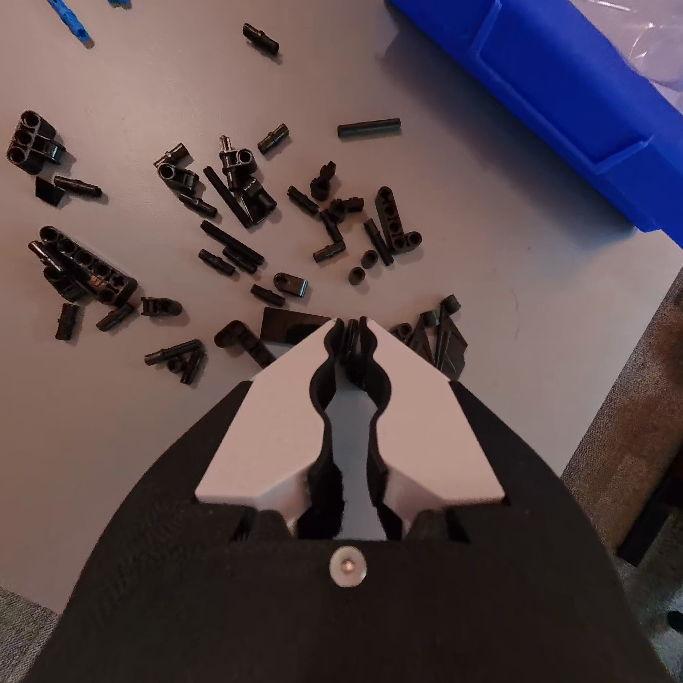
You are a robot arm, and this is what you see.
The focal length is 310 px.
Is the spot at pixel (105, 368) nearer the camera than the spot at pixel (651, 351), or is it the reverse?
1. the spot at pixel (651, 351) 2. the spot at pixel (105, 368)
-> 2. the spot at pixel (105, 368)
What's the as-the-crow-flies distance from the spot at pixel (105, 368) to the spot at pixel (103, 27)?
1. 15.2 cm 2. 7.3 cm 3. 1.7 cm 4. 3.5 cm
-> 1. 15.2 cm
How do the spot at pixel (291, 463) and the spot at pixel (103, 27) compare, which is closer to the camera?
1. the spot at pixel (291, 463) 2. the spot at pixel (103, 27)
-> 1. the spot at pixel (291, 463)
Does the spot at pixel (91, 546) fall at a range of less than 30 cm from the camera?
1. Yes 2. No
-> 1. Yes
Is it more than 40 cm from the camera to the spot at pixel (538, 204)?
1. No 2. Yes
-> 1. No
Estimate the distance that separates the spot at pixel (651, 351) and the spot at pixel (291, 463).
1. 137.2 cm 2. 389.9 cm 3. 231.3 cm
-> 1. 137.2 cm
